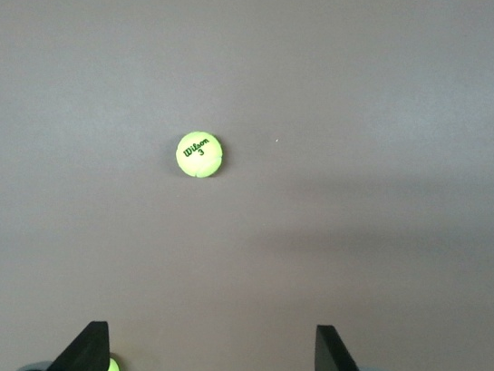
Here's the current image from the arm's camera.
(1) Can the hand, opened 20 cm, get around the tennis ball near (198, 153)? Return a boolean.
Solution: true
